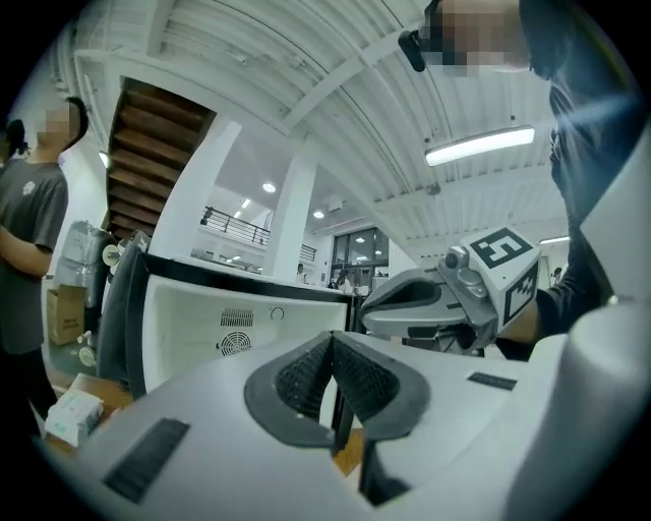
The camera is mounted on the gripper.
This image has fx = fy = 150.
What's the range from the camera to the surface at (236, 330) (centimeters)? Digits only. 35.9
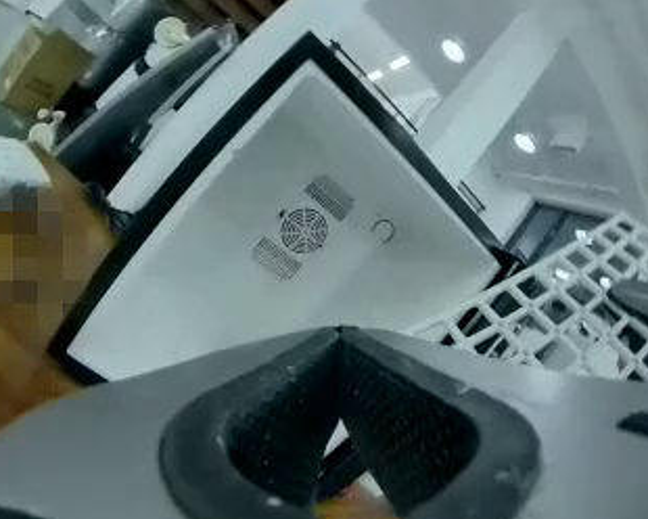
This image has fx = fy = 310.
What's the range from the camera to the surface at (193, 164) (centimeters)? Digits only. 27.7
